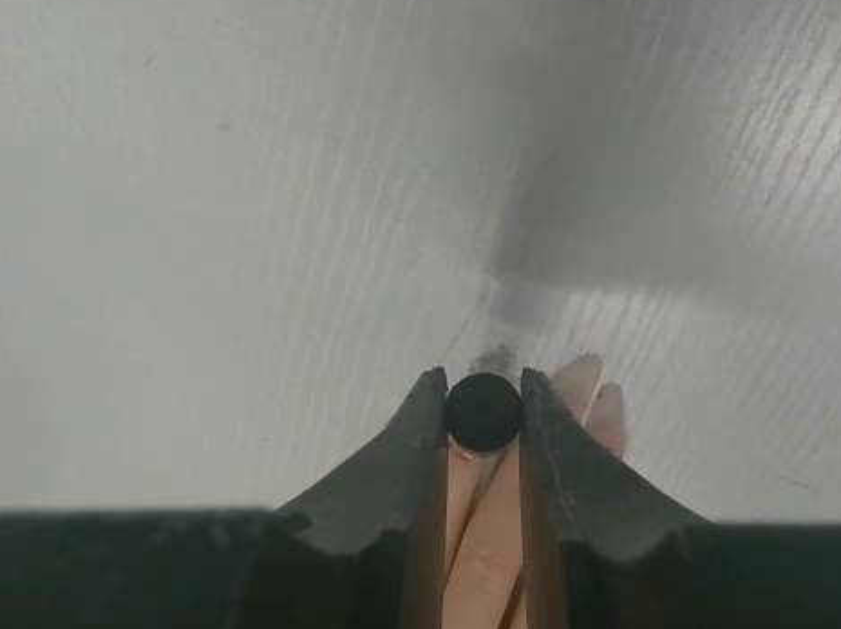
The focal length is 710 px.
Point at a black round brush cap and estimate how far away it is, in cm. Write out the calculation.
Location: (483, 403)
Edge pixels: (483, 373), (483, 454)
Size in pixels = 454 - 373 = 81 px
Physical size ≈ 1.5 cm
Depth = focal length × physical size / size in pixels = 710 × 1.5 / 81 = 13.1 cm
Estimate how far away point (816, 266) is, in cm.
15.7
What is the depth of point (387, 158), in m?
0.167
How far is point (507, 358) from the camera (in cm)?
18.5
